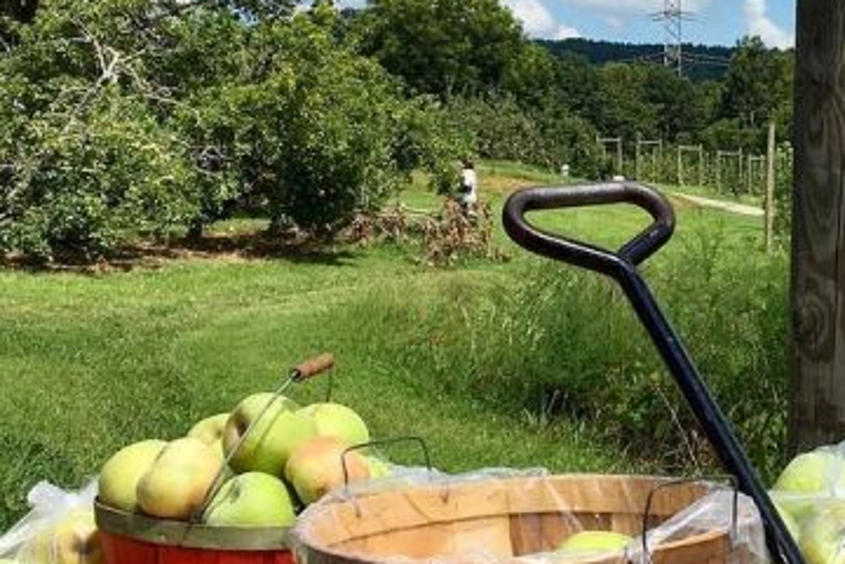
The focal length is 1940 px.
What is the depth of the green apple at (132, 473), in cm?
362.3
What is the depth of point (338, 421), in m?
3.77
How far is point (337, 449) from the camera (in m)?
3.60
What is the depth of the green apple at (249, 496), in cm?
352.5
